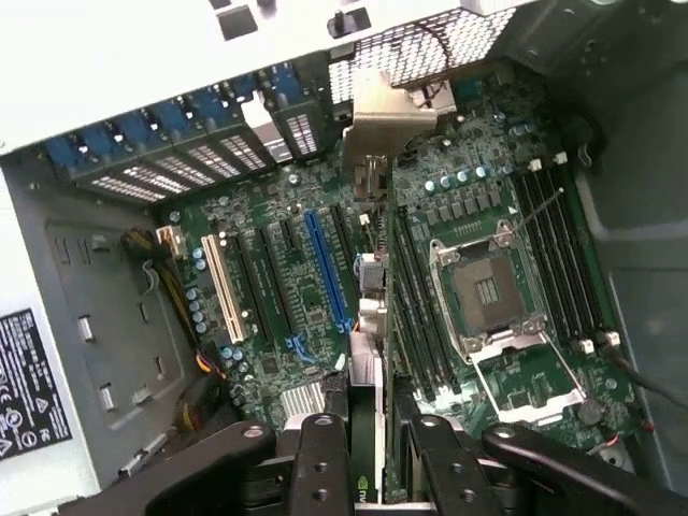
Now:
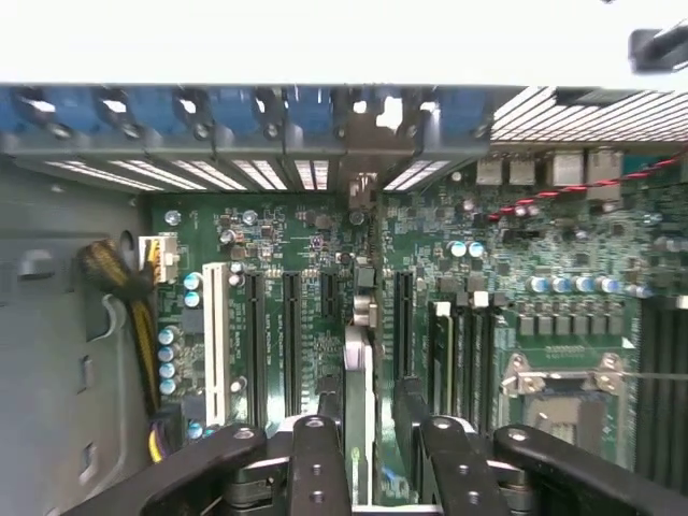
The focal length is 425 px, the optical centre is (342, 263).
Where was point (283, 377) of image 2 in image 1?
[276, 302]
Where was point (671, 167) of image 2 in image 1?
[493, 78]
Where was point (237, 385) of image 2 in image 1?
[245, 312]
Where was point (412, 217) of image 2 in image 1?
[330, 168]
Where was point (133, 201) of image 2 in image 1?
[146, 211]
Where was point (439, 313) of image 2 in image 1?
[362, 223]
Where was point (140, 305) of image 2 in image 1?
[167, 273]
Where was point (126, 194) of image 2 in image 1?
[140, 206]
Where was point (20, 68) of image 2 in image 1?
[75, 122]
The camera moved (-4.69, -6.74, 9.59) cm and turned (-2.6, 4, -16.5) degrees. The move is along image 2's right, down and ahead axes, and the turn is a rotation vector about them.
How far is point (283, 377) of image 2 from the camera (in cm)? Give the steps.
Match in image 1: (276, 302)
Lens distortion: small
Without the rotation = (276, 302) rotated by (2.6, -4, 16.5) degrees = (240, 258)
Parallax in y = 258 - 377 = -119 px
Pixels from centre = 258 - 263 = -5 px
Depth = (focal length · move down - pixels from centre · move ahead) / parallax = (425 · (-6.74) - (-5) · 9.59) / (-119) = (-2864.5 - (-47.95)) / (-119) = -2816.55 / (-119) = 23.7 cm
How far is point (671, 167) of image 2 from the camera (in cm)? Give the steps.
Match in image 1: (493, 78)
Lens distortion: small
Without the rotation = (493, 78) rotated by (2.6, -4, 16.5) degrees = (511, 106)
Parallax in x = 511 - 671 = -160 px
Pixels from centre = 511 - 342 = 169 px
Depth = (focal length · move right - pixels from centre · move ahead) / parallax = (425 · (-4.69) - 169 · 9.59) / (-160) = (-1993.25 - 1620.71) / (-160) = -3613.96 / (-160) = 22.6 cm
